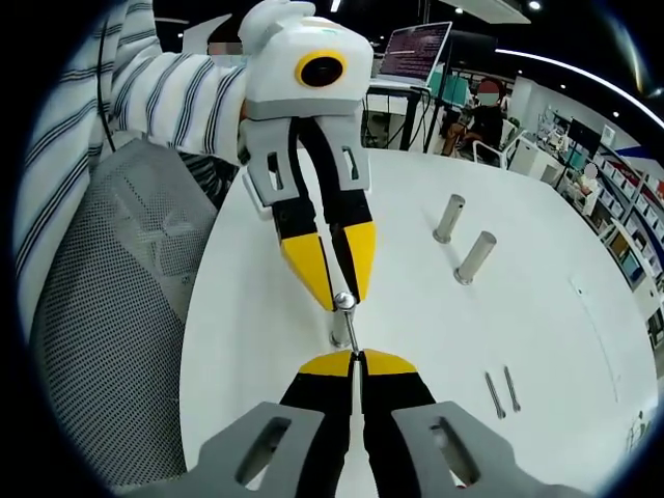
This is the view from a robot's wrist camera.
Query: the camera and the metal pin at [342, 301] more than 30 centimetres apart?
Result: Nope.
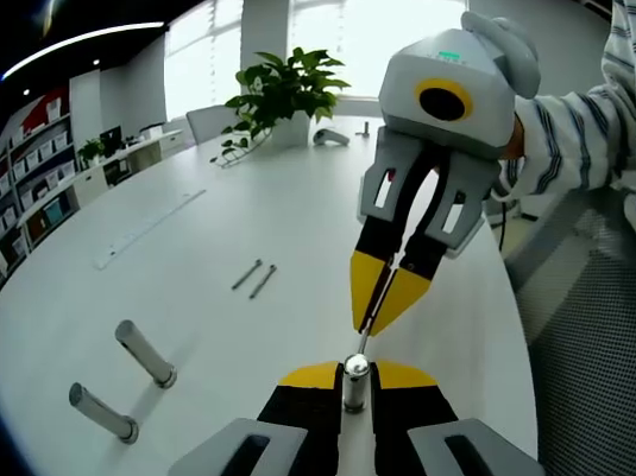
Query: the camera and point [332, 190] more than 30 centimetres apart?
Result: Yep.
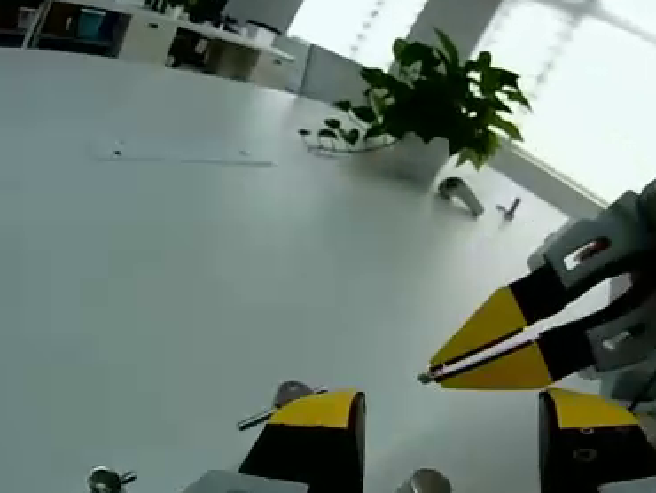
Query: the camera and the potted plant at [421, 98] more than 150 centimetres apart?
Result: Nope.
